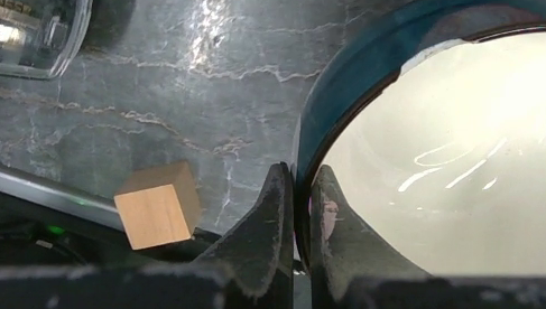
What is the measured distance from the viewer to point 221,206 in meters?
0.222

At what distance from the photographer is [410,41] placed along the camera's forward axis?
0.360ft

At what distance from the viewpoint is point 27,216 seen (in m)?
0.227

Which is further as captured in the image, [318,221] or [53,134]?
[53,134]

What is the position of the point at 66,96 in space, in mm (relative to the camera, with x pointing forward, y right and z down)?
(209, -86, -25)

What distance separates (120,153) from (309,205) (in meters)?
0.131

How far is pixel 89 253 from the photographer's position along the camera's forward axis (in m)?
0.227

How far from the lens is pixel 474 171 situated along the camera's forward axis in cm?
16.7

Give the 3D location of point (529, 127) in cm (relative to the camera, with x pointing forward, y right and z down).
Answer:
(15.5, 8.6, -0.9)

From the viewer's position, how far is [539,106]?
0.151 m

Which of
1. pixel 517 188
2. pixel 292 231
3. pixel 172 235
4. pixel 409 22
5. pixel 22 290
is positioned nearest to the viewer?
pixel 22 290

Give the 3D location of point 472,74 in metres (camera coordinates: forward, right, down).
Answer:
(0.153, 0.066, -0.026)

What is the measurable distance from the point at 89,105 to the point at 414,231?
0.141 metres

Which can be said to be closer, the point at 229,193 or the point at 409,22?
the point at 409,22

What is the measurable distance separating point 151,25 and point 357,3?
0.270 feet

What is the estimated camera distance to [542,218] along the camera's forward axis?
15.7 centimetres

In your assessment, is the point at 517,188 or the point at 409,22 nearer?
the point at 409,22

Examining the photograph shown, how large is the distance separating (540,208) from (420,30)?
0.087 m

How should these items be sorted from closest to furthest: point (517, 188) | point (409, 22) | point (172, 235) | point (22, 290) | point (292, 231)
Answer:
point (22, 290)
point (292, 231)
point (409, 22)
point (517, 188)
point (172, 235)

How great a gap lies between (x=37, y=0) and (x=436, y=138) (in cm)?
14.2

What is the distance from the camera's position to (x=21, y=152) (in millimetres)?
220

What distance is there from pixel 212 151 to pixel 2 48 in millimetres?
87

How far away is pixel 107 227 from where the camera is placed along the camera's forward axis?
23.1 centimetres
